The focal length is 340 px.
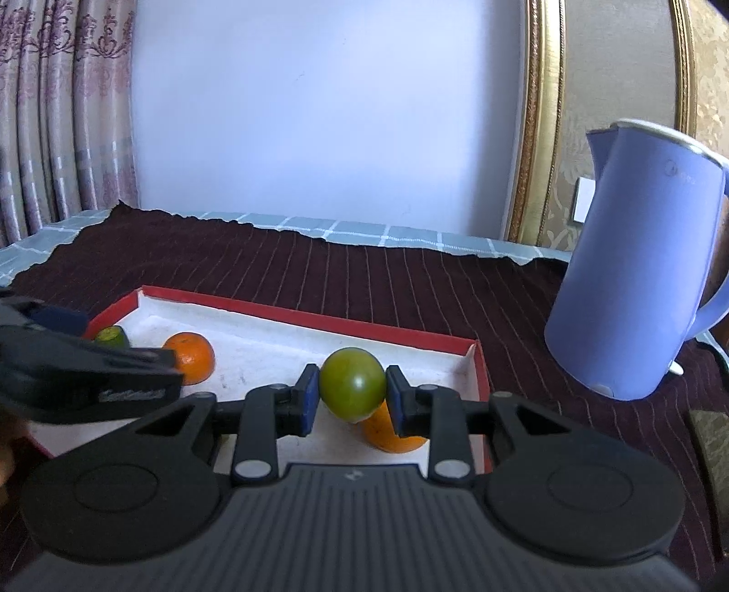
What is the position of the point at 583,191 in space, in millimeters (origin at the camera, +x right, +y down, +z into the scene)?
(453, -189, 533)

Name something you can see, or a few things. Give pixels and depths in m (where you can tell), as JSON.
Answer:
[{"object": "smooth green round fruit", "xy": [352, 385], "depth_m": 0.122}, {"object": "handle", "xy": [711, 315]}]

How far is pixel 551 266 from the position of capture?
43.6 centimetres

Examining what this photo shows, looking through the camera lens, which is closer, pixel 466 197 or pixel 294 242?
pixel 294 242

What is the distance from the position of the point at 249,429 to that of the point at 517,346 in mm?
285

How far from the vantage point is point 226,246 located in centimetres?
46.8

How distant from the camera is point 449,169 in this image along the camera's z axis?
0.717m

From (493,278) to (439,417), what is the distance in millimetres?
373

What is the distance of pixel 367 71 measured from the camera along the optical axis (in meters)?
0.669

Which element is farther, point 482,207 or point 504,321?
point 482,207

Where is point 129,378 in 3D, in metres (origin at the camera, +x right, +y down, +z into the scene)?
(-0.096, 0.039, 0.120)

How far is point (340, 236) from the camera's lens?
20.92 inches

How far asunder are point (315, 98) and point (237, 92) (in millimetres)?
243

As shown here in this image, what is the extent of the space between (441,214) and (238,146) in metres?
0.580

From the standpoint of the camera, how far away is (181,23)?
714 millimetres

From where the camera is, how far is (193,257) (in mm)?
436

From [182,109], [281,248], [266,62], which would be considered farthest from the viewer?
[182,109]

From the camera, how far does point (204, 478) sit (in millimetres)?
50
